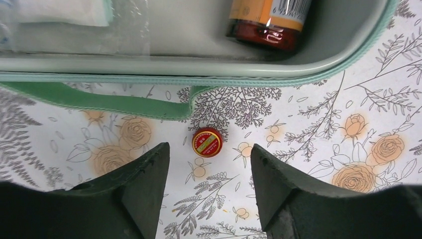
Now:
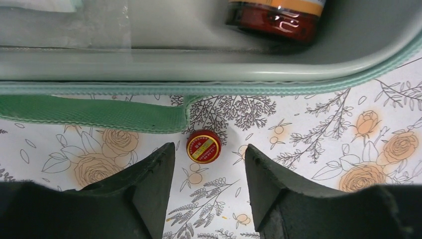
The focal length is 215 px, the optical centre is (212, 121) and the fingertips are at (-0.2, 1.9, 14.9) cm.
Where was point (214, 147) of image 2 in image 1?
[216, 142]
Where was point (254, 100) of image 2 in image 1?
[252, 102]
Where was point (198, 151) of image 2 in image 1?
[202, 145]
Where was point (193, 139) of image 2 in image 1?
[198, 135]
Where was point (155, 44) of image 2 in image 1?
[169, 52]
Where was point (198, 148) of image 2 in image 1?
[202, 143]
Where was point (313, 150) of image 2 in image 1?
[306, 149]
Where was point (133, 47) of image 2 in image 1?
[151, 54]
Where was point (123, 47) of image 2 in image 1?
[143, 53]
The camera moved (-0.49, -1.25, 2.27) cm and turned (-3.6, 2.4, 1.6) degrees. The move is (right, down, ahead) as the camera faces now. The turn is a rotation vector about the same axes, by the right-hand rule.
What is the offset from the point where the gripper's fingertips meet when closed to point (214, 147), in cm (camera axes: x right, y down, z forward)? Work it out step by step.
Match in image 1: (216, 142)
Lens distortion: small
With the camera's turn undone = (216, 142) rotated by (3.6, -2.4, -1.6) degrees = (207, 128)
Disparity in y = 128 - 147 = -19 px
Pixels from centre = 128 - 121 = 7 px
Depth = (focal length × move down - pixels from centre × move ahead) / disparity = (215 × (-1.25) - 7 × 2.27) / (-19) = (-268.75 - 15.89) / (-19) = -284.64 / (-19) = 15.0 cm
Right of the camera = (x - centre x) × depth / focal length = (214 - 212) × 15.0 / 215 = 0.1 cm
Down from the camera = (y - centre y) × depth / focal length = (147 - 121) × 15.0 / 215 = 1.8 cm
Offset = (right, down, depth) - fingertips = (0.1, 1.8, 15.0) - (-0.2, 1.9, 14.9) = (0.3, -0.1, 0.1) cm
Is that point where the fingertips would close? yes
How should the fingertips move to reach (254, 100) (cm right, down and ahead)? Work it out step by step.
Match in image 1: (252, 102)
Lens distortion: small
With the camera's turn undone = (252, 102) rotated by (3.6, -2.4, -1.6) degrees = (242, 87)
Disparity in y = 87 - 100 = -13 px
Pixels from centre = 87 - 121 = -34 px
Depth = (focal length × move down - pixels from centre × move ahead) / disparity = (215 × (-1.25) - (-34) × 2.27) / (-13) = (-268.75 - (-77.18)) / (-13) = -191.57 / (-13) = 14.7 cm
Right of the camera = (x - centre x) × depth / focal length = (254 - 212) × 14.7 / 215 = 2.9 cm
Down from the camera = (y - centre y) × depth / focal length = (100 - 121) × 14.7 / 215 = -1.4 cm
Offset = (right, down, depth) - fingertips = (2.9, -1.4, 14.7) - (-0.2, 1.9, 14.9) = (3.1, -3.3, -0.2) cm
Is that point where the fingertips would close? no
